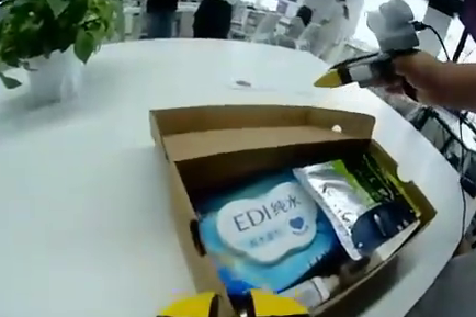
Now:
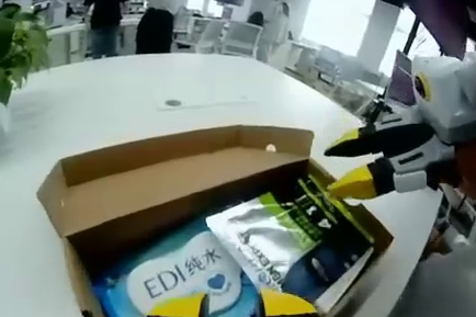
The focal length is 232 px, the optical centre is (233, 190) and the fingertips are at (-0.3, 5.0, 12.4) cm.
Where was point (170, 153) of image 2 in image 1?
[249, 121]
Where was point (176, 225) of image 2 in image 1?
[260, 175]
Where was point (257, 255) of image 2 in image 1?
[332, 203]
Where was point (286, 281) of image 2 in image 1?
[355, 227]
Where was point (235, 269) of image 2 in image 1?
[312, 215]
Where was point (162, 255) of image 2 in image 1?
[250, 197]
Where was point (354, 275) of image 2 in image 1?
[405, 237]
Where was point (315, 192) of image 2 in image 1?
[374, 167]
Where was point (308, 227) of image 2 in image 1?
[371, 190]
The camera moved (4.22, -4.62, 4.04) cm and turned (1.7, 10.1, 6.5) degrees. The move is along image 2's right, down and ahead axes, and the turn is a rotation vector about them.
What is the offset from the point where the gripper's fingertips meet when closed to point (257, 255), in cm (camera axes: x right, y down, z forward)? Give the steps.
Match in image 1: (332, 203)
Lens distortion: small
With the camera's turn undone = (332, 203) rotated by (-1.7, -10.1, -6.5) degrees = (288, 201)
Disparity in y = 201 - 255 = -54 px
Pixels from centre = 201 - 190 = 11 px
Depth = (focal length * move down - pixels from centre * move ahead) / disparity = (232 * (-4.62) - 11 * 4.04) / (-54) = (-1071.84 - 44.44) / (-54) = -1116.28 / (-54) = 20.7 cm
Right of the camera = (x - centre x) * depth / focal length = (257 - 233) * 20.7 / 232 = 2.1 cm
Down from the camera = (y - centre y) * depth / focal length = (255 - 190) * 20.7 / 232 = 5.8 cm
Offset = (right, down, depth) - fingertips = (2.1, 5.8, 20.7) - (-0.3, 5.0, 12.4) = (2.4, 0.8, 8.3) cm
Would the fingertips close on that exact spot? no
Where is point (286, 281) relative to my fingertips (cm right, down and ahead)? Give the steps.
Match in image 1: (355, 227)
Lens distortion: large, but it mostly cancels out here
With the camera's turn undone = (355, 227) rotated by (-1.7, -10.1, -6.5) degrees = (311, 220)
Disparity in y = 220 - 281 = -61 px
Pixels from centre = 220 - 190 = 30 px
Depth = (focal length * move down - pixels from centre * move ahead) / disparity = (232 * (-4.62) - 30 * 4.04) / (-61) = (-1071.84 - 121.2) / (-61) = -1193.04 / (-61) = 19.6 cm
Right of the camera ≈ 4.8 cm
Down from the camera ≈ 8.2 cm
Offset = (right, down, depth) - fingertips = (4.8, 8.2, 19.6) - (-0.3, 5.0, 12.4) = (5.1, 3.2, 7.2) cm
Would the fingertips close on that exact spot? no
